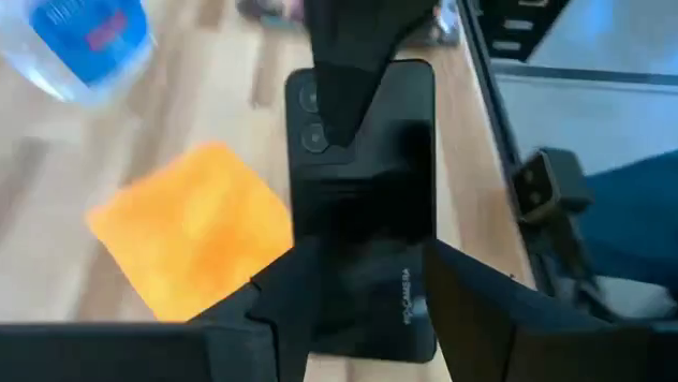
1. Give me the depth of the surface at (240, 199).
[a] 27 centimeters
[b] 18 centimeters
a
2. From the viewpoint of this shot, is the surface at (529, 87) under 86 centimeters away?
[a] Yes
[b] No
b
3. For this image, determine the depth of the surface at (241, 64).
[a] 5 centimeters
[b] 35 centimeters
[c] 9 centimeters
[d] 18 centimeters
b
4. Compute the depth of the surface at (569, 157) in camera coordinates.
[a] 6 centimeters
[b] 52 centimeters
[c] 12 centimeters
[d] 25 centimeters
d
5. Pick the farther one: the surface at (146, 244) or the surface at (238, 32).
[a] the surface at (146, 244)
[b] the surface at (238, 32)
b
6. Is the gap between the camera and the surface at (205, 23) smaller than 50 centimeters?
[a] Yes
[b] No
a
